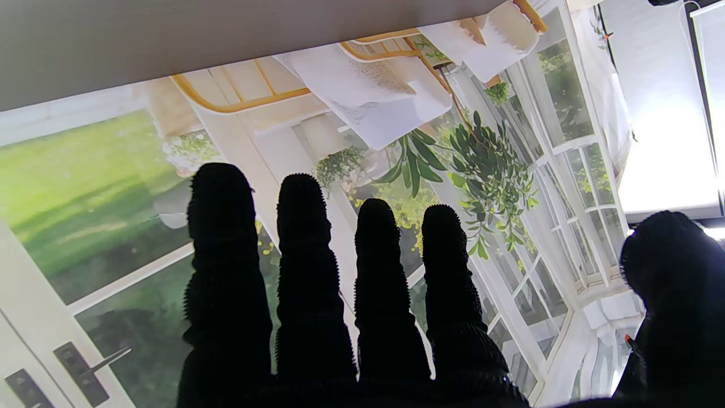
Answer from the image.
distance camera the spot at pixel 459,57
a. 51 inches
b. 18 inches
c. 30 inches

c

Quick one: how much further out is the spot at pixel 508,115 than the spot at pixel 15,349?
a. 14 inches
b. 19 inches

b

distance camera the spot at pixel 216,65
a. 17 inches
b. 10 inches

a

distance from camera to the spot at pixel 173,161?
a. 8 inches
b. 16 inches
c. 11 inches

b

